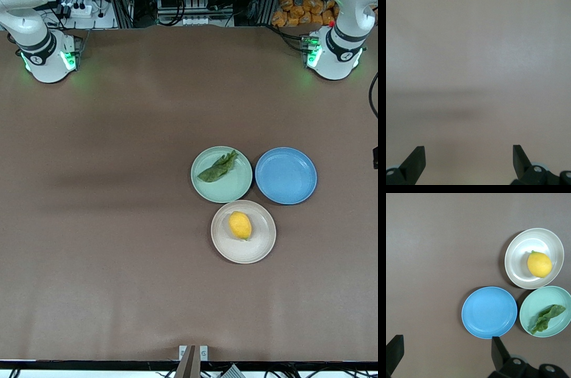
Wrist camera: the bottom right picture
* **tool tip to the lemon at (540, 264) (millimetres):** 412
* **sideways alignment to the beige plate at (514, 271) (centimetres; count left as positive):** -20.3
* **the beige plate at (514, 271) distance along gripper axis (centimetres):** 35.3
